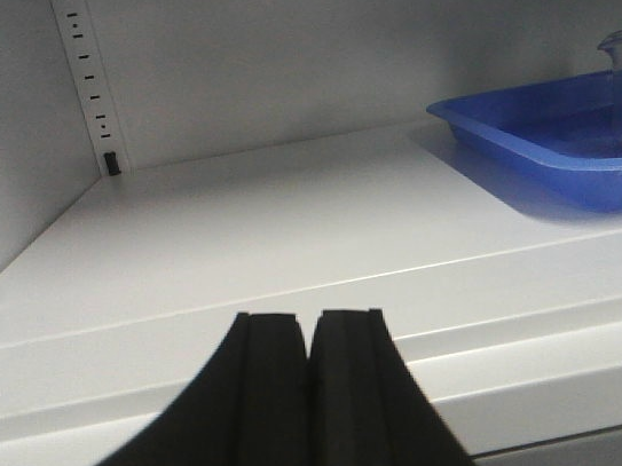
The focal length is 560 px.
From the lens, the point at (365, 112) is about 59.8 centimeters away.
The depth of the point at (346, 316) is 10.8 centimeters.
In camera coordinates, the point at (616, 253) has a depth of 25.1 centimeters.
